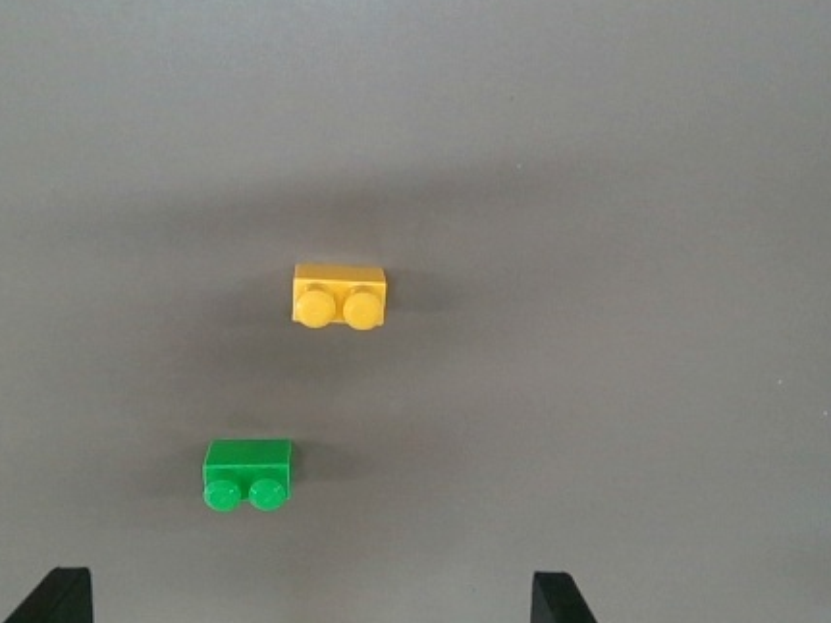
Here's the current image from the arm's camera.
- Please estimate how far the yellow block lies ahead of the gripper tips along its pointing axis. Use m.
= 0.341
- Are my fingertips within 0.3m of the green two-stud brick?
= Nope
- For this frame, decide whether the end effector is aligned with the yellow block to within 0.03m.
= Nope
